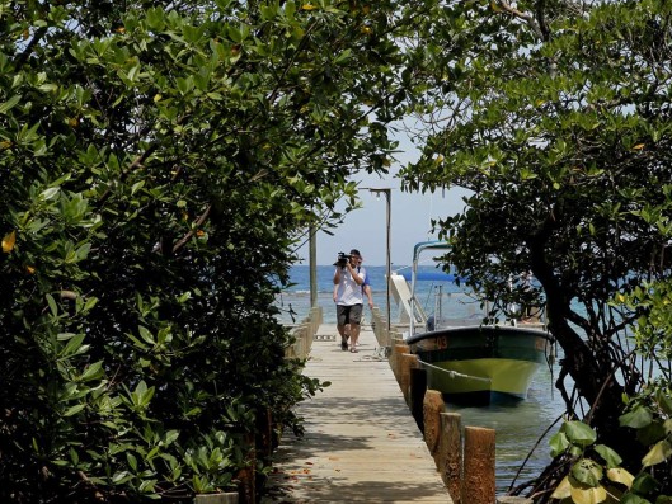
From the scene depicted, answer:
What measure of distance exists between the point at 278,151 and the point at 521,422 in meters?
15.3

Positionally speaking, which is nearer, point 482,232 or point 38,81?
point 38,81

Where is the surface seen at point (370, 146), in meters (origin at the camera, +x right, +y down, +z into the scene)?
(0.19, -0.59, 6.52)

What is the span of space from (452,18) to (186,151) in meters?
1.79

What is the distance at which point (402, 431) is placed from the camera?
39.4 feet

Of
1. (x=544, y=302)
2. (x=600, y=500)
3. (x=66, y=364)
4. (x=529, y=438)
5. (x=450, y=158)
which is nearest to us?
(x=66, y=364)

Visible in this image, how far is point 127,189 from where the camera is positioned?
17.3 ft

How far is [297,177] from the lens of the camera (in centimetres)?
639

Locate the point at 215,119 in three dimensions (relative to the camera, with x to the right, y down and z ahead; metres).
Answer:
(-0.56, -0.61, 5.38)

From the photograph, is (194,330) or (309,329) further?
(309,329)

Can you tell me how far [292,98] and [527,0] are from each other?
185 inches

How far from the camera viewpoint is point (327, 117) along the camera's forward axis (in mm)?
6353

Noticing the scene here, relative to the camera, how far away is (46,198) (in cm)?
434

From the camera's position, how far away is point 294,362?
35.4 feet

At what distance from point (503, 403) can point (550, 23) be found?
11645 millimetres

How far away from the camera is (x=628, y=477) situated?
25.3 feet

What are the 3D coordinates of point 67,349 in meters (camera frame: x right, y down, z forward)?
(-1.06, 0.39, 4.59)

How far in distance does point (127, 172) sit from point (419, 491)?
4.48m

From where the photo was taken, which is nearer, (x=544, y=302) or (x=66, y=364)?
(x=66, y=364)

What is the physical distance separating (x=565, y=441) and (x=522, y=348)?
1150 centimetres

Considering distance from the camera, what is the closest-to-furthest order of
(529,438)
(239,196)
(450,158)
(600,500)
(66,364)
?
(66,364), (239,196), (600,500), (450,158), (529,438)

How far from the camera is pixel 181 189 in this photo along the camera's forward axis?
5.81 meters

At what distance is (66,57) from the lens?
554cm
